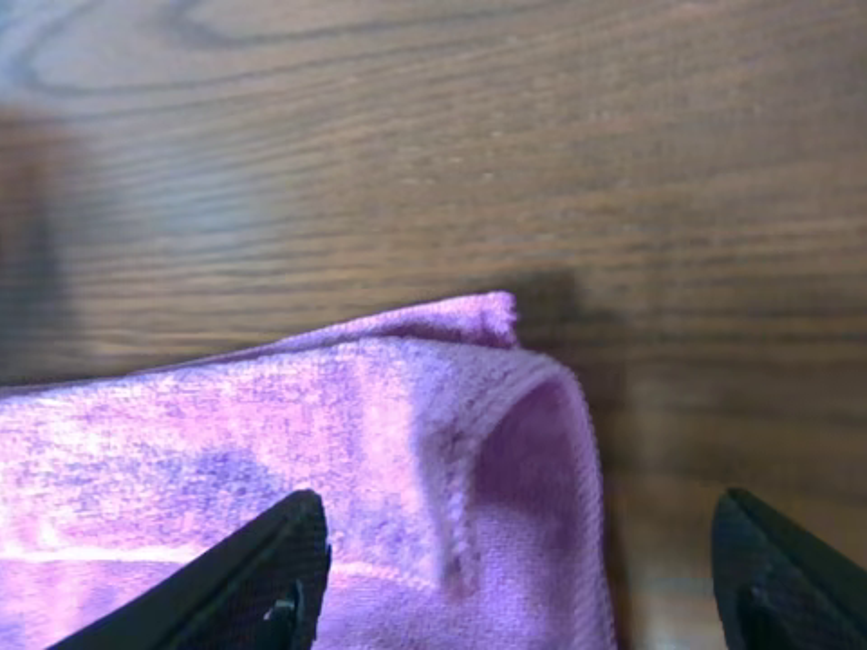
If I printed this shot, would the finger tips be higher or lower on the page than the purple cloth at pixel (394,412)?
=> In the shot, the finger tips appear lower than the purple cloth at pixel (394,412).
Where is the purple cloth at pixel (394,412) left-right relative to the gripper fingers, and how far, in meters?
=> Best guess: 0.028 meters to the left.
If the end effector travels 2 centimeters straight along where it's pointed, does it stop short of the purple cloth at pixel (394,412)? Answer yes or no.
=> yes
